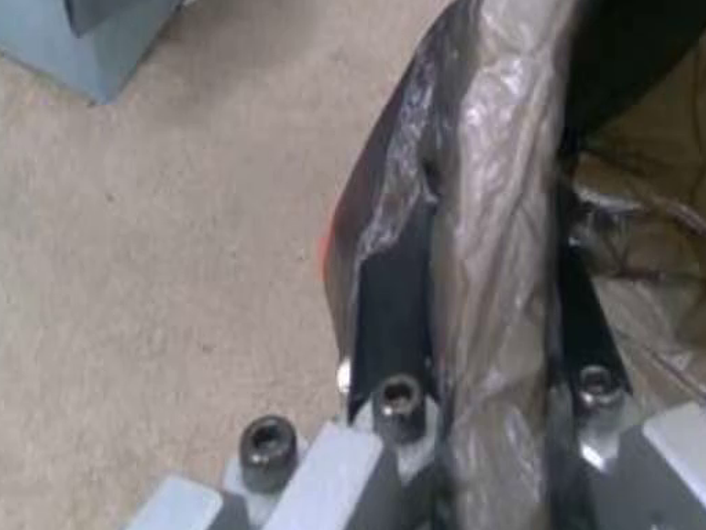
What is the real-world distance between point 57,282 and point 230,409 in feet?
0.46

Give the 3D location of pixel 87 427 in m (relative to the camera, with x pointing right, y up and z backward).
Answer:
(-0.166, -0.076, -0.446)

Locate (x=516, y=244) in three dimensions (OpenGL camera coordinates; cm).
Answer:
(2.5, 0.2, -10.2)

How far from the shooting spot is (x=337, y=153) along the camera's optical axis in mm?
550

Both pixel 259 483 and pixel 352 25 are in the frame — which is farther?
pixel 352 25

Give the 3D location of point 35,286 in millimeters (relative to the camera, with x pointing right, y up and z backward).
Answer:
(-215, -10, -479)

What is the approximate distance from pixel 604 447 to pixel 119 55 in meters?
0.50

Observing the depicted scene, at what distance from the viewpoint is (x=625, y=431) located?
0.09 m

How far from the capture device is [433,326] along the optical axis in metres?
0.11

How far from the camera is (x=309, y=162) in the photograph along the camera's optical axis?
1.791ft

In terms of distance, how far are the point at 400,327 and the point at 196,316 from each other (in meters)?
0.39

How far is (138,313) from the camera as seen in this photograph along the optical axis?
1.574ft

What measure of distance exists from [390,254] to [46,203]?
0.44 meters

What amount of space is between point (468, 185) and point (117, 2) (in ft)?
1.20

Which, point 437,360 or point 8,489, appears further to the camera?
point 8,489

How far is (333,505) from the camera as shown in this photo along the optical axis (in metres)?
0.09

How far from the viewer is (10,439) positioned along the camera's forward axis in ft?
1.44

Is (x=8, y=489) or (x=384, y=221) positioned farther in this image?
(x=8, y=489)

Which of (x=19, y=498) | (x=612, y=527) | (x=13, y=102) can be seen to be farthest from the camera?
(x=13, y=102)

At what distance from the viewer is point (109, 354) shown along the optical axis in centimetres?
46.6

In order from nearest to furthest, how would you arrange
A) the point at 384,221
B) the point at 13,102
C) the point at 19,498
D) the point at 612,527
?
the point at 612,527 → the point at 384,221 → the point at 19,498 → the point at 13,102

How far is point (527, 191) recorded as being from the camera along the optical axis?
10.4cm

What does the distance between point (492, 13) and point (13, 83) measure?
1.710 feet
